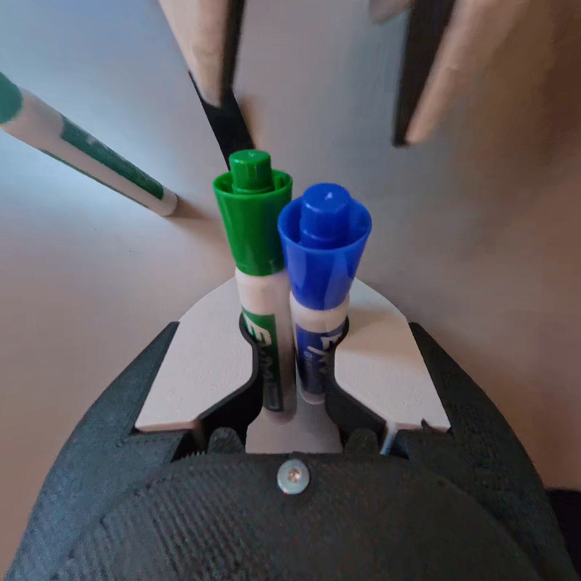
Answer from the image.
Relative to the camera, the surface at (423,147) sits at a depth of 16.6 centimeters.
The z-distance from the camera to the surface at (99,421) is 6.3 centimeters.
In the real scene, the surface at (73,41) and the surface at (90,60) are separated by 2.2 centimeters, point to point.
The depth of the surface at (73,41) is 20.2 centimeters.
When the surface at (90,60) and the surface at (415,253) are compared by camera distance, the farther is the surface at (90,60).
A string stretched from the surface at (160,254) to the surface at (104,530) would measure 16.6 centimeters.
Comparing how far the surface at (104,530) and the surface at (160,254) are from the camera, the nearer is the surface at (104,530).
